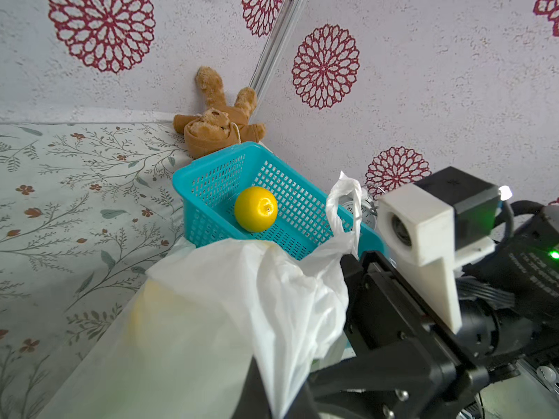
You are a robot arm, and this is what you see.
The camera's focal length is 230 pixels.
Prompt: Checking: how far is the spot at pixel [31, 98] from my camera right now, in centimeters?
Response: 38.5cm

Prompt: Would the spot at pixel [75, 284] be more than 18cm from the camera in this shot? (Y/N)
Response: Y

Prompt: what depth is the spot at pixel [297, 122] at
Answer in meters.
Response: 0.779m

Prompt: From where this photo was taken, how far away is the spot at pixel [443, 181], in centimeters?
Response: 12.8cm

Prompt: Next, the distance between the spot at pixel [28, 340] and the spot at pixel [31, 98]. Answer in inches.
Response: 14.9in

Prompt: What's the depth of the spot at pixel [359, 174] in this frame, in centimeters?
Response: 72.2cm

